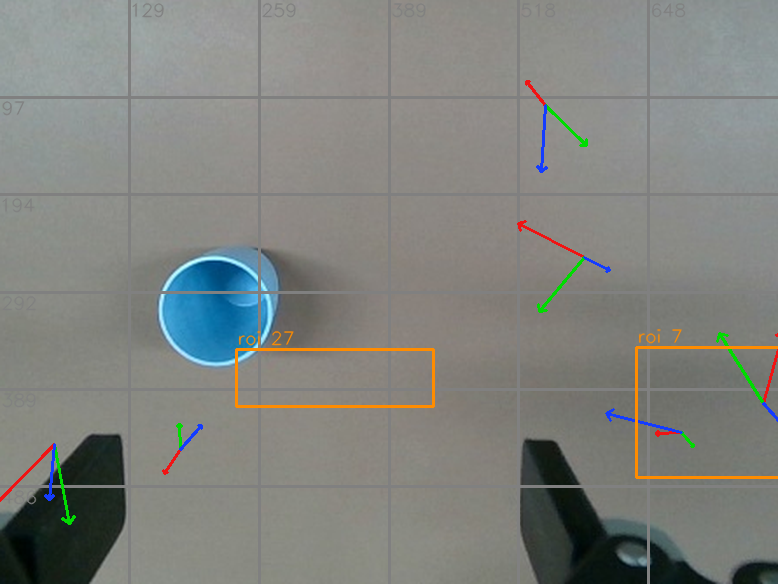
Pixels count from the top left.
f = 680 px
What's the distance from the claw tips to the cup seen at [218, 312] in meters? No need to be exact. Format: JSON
{"estimate_m": 0.40}
